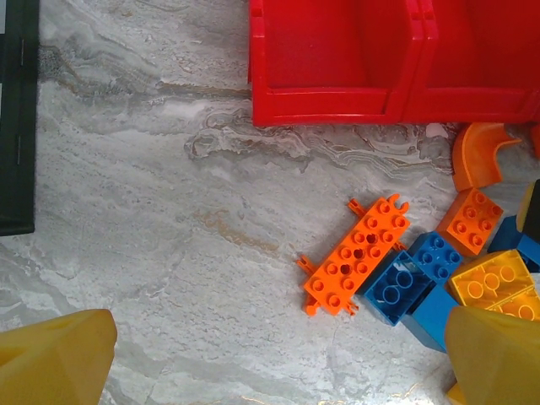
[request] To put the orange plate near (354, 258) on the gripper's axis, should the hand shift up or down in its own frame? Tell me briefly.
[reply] It's down in the gripper's frame.
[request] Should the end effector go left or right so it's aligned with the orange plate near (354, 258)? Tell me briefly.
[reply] right
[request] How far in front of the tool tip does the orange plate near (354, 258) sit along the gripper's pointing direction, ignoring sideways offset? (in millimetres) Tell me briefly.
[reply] 139 millimetres along the approach axis.
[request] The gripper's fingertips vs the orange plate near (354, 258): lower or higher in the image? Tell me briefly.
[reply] The gripper's fingertips are lower in the image.
